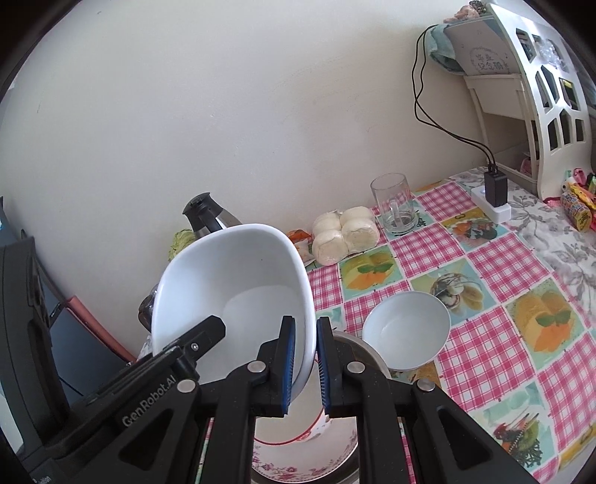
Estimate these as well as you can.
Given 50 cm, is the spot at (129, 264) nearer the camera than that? No
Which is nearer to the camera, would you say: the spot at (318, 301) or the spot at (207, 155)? spot at (318, 301)
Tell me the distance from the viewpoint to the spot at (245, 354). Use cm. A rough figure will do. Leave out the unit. 16
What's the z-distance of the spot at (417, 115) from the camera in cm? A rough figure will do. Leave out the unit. 47
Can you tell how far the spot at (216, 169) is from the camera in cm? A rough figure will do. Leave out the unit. 59
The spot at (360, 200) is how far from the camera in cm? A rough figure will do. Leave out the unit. 63
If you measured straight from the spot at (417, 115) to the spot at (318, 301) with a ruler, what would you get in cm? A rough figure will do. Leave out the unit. 56
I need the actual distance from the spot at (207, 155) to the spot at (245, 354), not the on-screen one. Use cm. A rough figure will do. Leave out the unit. 59
